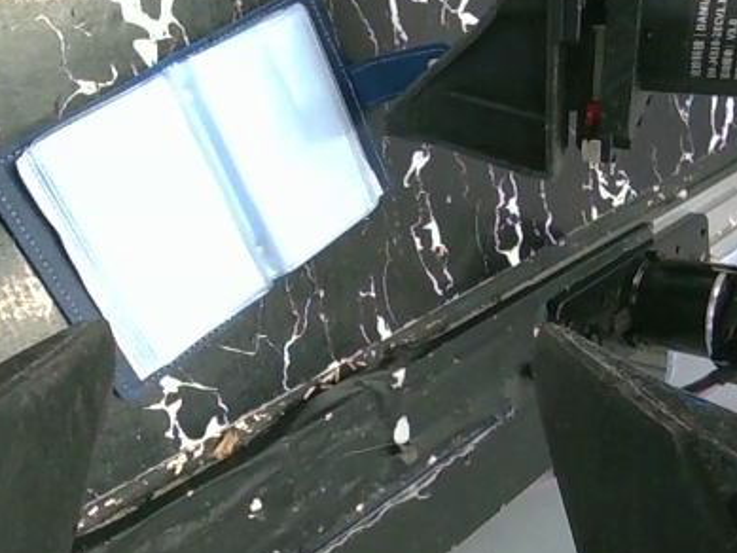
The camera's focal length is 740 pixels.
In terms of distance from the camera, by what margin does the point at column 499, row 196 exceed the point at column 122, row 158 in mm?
155 mm
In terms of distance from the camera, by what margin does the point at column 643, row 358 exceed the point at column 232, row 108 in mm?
238 mm
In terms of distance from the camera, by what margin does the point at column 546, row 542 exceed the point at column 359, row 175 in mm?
158 mm
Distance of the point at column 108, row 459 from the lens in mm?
280 mm
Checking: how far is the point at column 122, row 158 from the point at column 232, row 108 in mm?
50 mm
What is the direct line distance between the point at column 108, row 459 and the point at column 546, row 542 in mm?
319 mm
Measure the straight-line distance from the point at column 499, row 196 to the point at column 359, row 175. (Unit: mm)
112 mm
